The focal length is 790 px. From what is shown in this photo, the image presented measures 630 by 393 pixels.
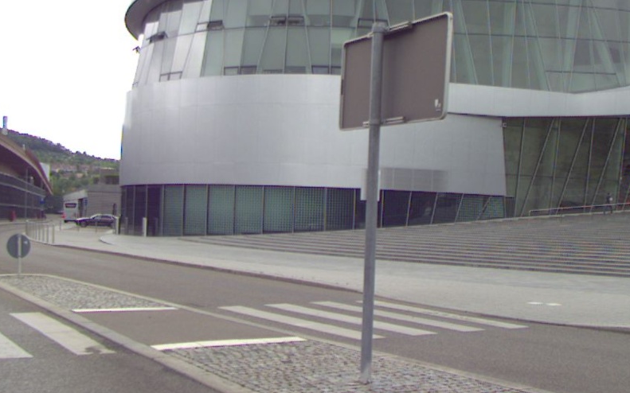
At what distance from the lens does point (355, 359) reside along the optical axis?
871 cm

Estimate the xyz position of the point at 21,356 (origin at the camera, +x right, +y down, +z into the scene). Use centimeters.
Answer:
(-319, 167, 830)

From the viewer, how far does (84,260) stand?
79.0ft

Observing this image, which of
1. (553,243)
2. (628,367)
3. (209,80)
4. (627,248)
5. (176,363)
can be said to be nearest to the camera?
(176,363)

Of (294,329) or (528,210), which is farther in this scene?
(528,210)

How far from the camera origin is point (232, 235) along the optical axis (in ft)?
179

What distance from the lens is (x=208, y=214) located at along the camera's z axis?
58.1m

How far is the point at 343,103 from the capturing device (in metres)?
8.49

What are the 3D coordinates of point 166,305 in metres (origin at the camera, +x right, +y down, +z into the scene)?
(-2.56, 1.81, 13.37)

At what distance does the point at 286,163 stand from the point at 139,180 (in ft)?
44.9

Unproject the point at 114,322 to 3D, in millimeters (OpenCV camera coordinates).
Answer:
(-2914, 1752, 11177)

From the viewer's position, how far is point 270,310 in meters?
13.4

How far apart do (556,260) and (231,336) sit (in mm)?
27011

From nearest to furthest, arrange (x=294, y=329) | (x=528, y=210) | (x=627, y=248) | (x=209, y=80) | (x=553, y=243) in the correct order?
(x=294, y=329) → (x=627, y=248) → (x=553, y=243) → (x=209, y=80) → (x=528, y=210)

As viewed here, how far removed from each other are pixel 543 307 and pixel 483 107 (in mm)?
45588

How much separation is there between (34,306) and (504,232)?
36.3m

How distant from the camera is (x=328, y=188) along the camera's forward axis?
56.4 meters

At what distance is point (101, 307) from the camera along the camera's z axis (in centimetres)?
1269

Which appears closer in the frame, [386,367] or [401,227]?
[386,367]

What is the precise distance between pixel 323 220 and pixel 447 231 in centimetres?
1144

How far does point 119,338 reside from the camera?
9.70m

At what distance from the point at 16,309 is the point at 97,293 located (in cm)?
274

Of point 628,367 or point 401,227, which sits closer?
point 628,367
